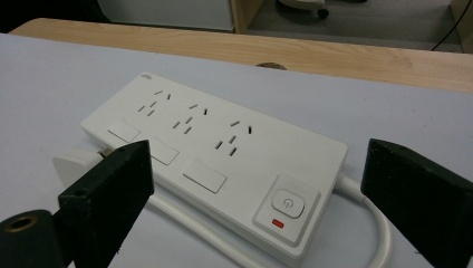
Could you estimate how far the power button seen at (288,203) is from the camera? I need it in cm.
14.5cm.

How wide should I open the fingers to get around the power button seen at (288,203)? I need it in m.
0.018m.

